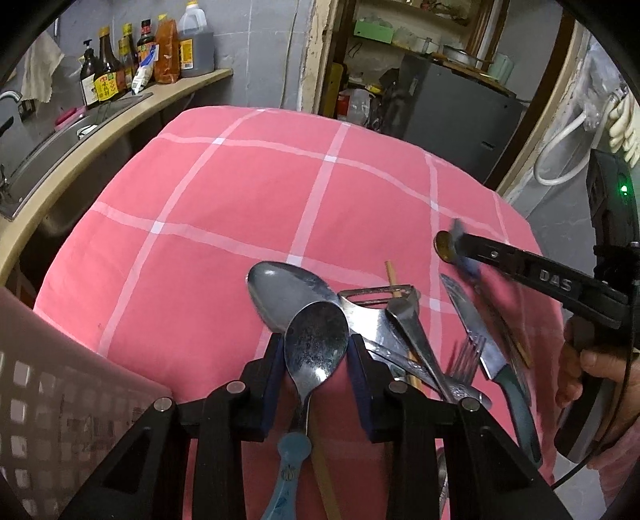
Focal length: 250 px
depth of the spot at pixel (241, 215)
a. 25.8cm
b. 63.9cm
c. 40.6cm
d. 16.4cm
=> d. 16.4cm
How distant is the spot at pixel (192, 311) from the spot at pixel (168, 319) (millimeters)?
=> 17mm.
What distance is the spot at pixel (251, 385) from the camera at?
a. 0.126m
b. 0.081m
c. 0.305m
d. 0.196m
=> b. 0.081m
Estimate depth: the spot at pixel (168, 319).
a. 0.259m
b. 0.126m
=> b. 0.126m
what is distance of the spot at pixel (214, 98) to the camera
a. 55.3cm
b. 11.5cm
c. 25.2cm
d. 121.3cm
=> a. 55.3cm
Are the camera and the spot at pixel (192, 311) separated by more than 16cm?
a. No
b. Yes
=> a. No
